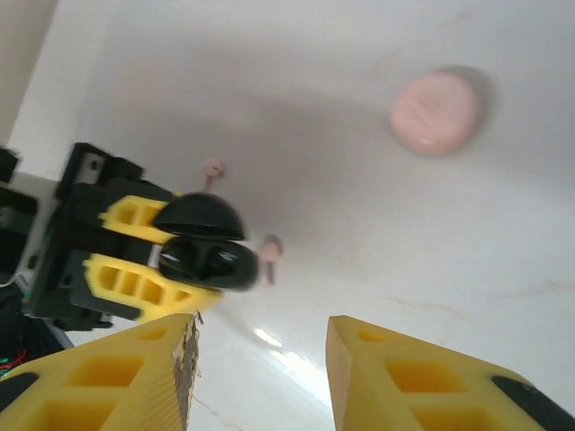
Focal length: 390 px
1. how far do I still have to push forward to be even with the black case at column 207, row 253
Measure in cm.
~7.1 cm.
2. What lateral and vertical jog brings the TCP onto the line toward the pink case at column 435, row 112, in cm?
9.9 cm right, 1.4 cm up.
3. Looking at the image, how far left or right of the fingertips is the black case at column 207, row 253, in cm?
2.4 cm left.
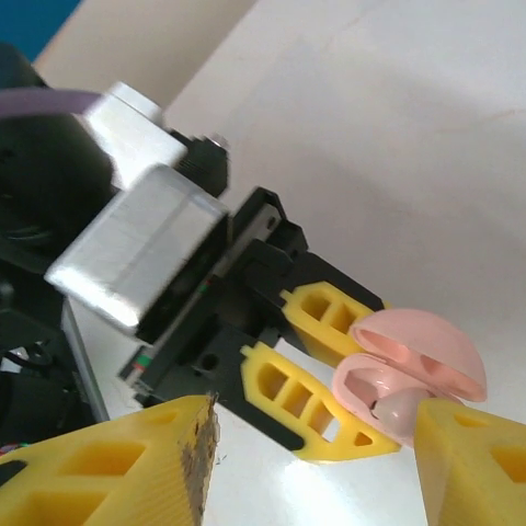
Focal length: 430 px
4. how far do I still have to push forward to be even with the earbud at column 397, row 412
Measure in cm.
~3.2 cm.
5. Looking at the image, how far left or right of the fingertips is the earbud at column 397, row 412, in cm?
2.6 cm right.
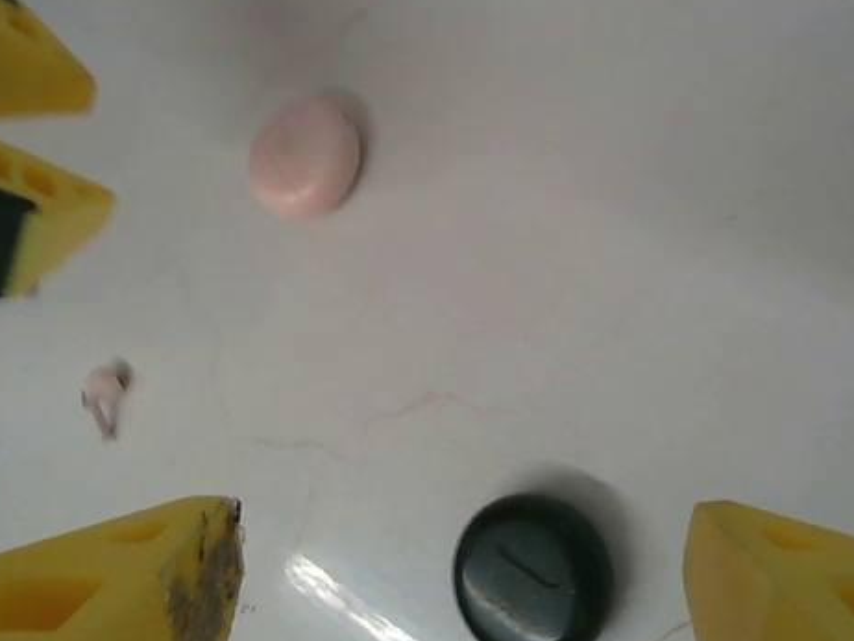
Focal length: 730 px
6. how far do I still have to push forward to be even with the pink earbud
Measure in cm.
~19.9 cm.
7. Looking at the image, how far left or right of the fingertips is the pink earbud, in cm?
16.1 cm left.
